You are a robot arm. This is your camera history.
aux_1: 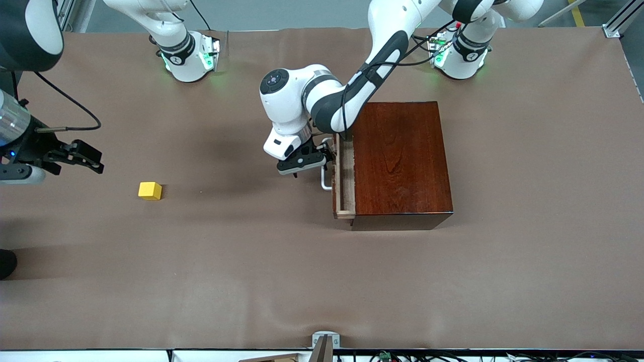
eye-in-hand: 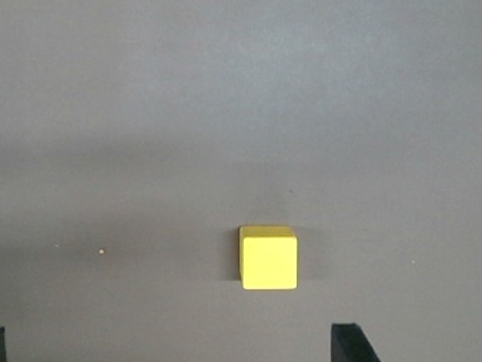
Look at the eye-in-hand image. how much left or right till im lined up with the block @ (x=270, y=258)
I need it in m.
0.073 m to the right

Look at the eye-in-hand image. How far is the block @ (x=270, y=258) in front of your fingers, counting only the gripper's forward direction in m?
0.334 m

